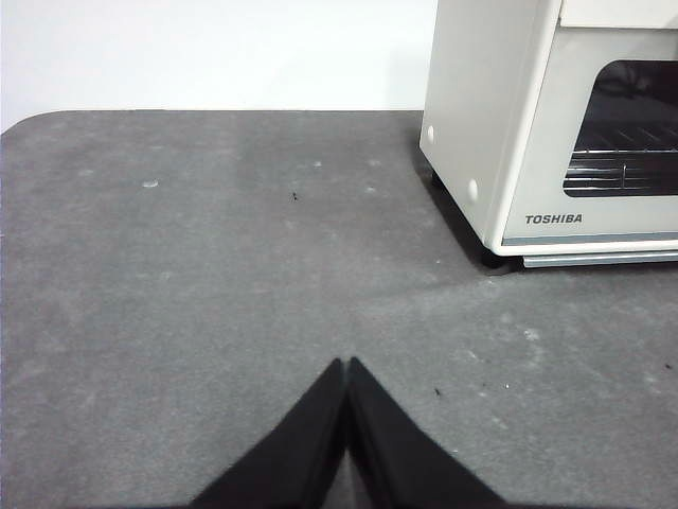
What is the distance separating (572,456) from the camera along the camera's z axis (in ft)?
0.788

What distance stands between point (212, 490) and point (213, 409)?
0.644 ft

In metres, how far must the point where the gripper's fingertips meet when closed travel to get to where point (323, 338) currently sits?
0.183

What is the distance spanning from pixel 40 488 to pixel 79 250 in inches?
8.08

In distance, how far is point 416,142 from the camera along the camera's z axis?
1.992 ft

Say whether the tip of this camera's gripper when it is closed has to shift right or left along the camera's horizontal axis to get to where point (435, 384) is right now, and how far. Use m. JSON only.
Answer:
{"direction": "right", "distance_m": 0.050}

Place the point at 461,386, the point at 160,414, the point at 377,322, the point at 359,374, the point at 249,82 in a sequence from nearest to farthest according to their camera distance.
the point at 359,374
the point at 160,414
the point at 461,386
the point at 377,322
the point at 249,82

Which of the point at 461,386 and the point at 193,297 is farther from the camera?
the point at 193,297

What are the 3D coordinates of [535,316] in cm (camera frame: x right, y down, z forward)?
(12.8, 4.2, 32.9)

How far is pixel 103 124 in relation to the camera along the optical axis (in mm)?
621

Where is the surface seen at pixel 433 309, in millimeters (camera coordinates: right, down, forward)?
(60, 37, 332)

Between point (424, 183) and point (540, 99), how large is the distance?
223 millimetres

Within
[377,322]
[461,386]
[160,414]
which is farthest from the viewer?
[377,322]

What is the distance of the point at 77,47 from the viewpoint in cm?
62.4

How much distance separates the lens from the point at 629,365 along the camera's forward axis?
294mm

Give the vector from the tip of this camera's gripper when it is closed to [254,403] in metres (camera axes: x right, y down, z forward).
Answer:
(-0.051, 0.050, 0.136)

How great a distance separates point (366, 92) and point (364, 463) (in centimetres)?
67.2

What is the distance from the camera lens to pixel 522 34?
281 millimetres

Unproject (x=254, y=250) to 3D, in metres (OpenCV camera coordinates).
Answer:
(-0.074, -0.004, 0.385)

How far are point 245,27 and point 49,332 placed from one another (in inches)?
19.12

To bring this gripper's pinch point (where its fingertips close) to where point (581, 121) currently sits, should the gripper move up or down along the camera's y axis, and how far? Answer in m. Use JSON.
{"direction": "up", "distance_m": 0.111}

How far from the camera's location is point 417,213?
1.469 feet

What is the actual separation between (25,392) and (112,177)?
0.927ft

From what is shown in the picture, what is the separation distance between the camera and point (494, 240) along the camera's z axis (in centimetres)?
33.9

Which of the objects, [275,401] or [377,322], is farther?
[377,322]

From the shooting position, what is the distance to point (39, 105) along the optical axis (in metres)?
0.658
